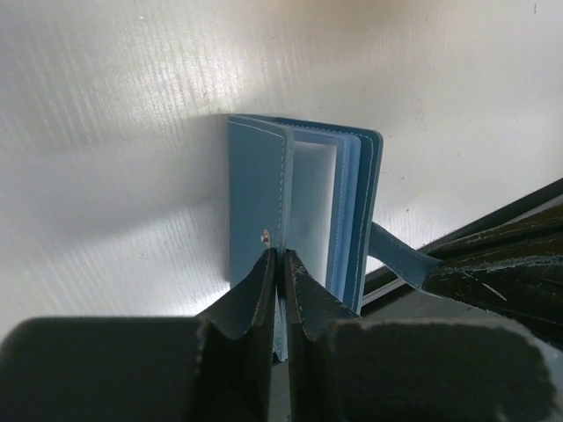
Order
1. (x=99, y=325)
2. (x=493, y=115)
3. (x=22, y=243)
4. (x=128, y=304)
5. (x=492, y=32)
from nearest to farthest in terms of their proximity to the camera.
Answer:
(x=99, y=325)
(x=22, y=243)
(x=128, y=304)
(x=492, y=32)
(x=493, y=115)

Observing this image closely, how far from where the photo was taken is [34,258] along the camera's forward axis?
16.3cm

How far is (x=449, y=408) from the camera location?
0.029 meters

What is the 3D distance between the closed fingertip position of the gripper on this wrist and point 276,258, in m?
0.012

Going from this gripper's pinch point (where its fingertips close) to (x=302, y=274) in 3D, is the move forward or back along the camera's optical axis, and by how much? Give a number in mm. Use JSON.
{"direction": "back", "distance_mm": 38}

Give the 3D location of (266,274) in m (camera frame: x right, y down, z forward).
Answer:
(-0.005, 0.018, 0.111)

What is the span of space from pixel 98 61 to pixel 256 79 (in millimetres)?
73

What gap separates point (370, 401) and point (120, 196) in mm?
167

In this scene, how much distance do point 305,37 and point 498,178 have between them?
229mm

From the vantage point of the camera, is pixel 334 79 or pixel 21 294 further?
pixel 334 79

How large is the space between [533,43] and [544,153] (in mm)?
111

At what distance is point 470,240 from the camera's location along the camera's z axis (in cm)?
13.9

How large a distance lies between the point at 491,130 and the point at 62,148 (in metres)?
0.304

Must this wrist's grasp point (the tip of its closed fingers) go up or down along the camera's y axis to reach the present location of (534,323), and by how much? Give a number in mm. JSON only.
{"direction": "down", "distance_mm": 22}

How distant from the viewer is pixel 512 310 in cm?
12.7

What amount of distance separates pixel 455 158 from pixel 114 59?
245 mm

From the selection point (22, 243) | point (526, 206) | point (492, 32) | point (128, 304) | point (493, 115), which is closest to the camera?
point (22, 243)

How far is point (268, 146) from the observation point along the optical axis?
0.137 metres

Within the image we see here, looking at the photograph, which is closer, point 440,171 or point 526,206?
point 440,171

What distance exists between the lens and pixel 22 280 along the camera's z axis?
16.3 cm

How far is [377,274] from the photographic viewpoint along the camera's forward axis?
0.906 feet

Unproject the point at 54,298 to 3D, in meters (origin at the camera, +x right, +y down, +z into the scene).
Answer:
(-0.112, 0.040, 0.173)

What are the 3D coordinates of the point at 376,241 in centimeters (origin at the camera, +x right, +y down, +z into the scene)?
(4.6, 1.1, 16.8)

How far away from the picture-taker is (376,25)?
20.4 cm

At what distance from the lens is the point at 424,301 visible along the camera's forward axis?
0.309 metres

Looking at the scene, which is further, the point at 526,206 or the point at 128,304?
the point at 526,206

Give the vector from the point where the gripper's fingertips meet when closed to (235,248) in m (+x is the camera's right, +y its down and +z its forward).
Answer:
(-0.024, 0.000, 0.046)
